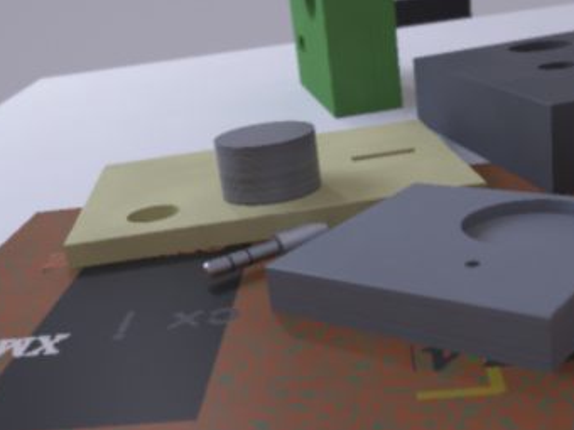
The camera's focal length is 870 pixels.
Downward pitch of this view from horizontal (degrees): 18°
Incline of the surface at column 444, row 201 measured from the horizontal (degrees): 0°
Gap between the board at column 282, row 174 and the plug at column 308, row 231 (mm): 12 mm
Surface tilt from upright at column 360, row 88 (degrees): 0°
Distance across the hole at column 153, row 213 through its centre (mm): 23 mm
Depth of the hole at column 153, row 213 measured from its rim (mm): 5 mm
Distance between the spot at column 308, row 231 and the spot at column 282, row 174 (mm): 39 mm
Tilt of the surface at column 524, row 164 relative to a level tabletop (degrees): 90°
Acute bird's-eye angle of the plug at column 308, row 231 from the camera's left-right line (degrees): 33°
